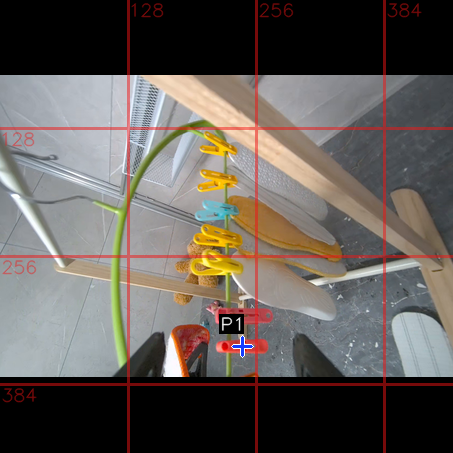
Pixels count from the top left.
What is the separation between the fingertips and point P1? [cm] The gap from the gripper tips to point P1 is around 9.2cm.
